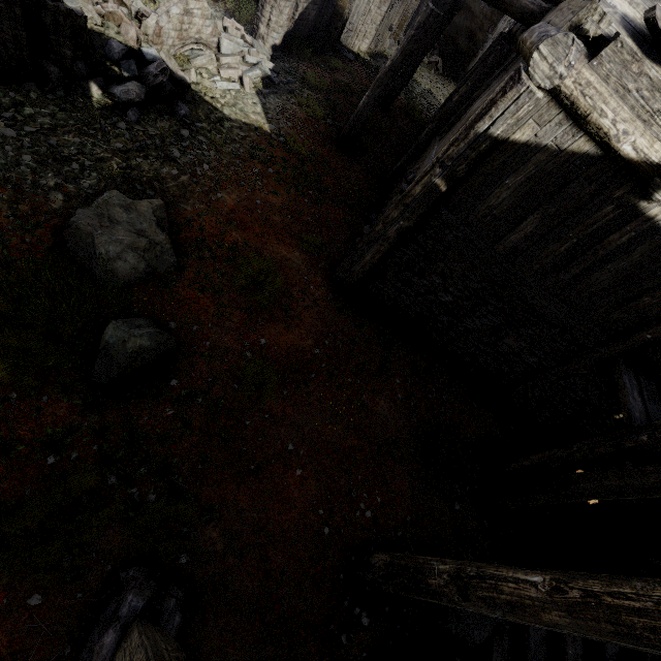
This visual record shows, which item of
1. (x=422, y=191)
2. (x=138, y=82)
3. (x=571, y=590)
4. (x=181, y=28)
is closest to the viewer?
(x=571, y=590)

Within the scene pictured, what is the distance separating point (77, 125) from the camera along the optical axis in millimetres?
6527

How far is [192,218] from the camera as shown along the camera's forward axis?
6727mm

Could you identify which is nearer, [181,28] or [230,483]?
[230,483]

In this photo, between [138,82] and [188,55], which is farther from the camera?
[188,55]

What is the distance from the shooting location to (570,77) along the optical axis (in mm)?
4457

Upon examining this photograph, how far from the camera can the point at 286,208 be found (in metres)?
8.08

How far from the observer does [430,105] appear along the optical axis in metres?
16.9

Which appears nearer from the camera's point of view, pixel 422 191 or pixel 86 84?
pixel 422 191

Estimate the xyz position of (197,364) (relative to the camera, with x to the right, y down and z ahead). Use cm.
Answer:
(-221, 56, 551)

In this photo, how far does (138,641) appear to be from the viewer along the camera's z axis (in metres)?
2.21

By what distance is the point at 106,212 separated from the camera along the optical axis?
570cm

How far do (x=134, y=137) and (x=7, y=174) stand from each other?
2.43m

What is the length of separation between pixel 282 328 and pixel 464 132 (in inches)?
178

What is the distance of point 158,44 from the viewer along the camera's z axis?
8.27 metres

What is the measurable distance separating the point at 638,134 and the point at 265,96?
9.18 meters

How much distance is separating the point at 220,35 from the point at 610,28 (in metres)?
9.52

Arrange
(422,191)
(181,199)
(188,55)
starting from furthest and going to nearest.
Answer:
(188,55), (181,199), (422,191)

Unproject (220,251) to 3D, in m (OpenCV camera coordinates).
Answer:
(-2.22, -1.60, 6.68)

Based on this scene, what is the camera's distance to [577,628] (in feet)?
8.40

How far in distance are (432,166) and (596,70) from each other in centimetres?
228

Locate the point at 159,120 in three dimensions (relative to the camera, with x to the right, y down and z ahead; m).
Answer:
(-3.89, -4.78, 7.52)

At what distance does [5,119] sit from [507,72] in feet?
29.6
